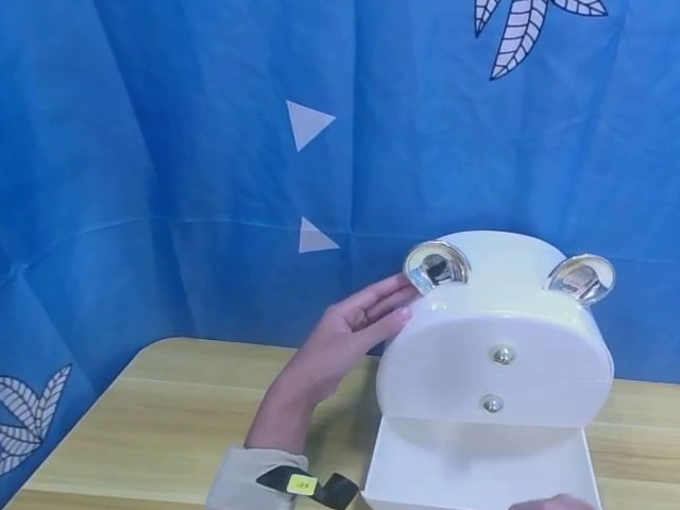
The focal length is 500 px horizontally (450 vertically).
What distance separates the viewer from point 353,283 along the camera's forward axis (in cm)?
66.2

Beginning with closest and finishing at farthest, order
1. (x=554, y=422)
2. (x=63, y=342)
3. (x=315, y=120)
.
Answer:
(x=554, y=422), (x=315, y=120), (x=63, y=342)

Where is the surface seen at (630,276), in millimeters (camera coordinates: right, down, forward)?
(352, 26, 558)

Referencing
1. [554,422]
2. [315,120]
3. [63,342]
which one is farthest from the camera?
[63,342]

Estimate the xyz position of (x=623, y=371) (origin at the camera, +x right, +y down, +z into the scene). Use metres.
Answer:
(0.407, 0.185, 0.648)

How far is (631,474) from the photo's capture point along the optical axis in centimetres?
53.2

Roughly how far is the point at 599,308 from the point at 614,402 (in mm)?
186

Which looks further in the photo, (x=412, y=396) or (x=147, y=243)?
(x=147, y=243)

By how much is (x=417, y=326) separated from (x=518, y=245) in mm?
181

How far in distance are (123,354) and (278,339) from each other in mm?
192

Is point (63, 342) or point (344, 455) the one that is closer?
point (344, 455)

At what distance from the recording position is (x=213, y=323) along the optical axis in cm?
74.8

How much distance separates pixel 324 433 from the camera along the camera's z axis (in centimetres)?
57.9

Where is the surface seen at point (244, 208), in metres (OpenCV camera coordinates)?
(-0.105, -0.058, 0.627)

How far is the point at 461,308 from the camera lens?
0.455 meters

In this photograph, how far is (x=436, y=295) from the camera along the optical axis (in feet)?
1.543

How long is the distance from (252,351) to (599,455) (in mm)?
508

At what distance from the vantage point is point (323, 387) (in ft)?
1.433

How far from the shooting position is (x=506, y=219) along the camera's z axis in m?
0.552

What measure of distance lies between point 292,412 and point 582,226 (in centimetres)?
37.9

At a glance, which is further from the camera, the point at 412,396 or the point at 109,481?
the point at 109,481

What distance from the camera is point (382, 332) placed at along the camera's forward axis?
0.443 m

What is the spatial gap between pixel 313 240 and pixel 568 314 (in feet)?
1.050
